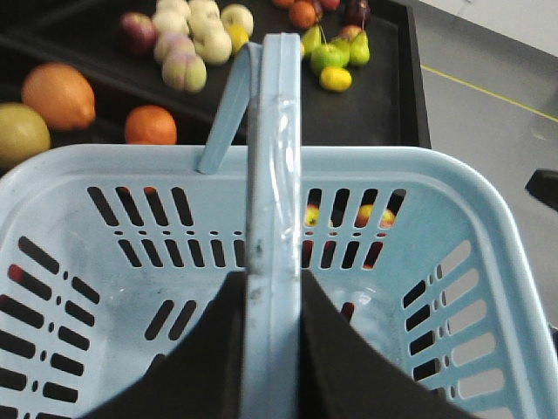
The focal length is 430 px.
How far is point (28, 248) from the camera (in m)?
0.240
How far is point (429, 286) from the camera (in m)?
0.294
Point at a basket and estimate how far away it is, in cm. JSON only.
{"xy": [123, 239], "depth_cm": 31.2}
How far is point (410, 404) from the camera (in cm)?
6.0
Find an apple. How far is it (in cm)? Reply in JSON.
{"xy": [136, 30], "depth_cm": 83.5}
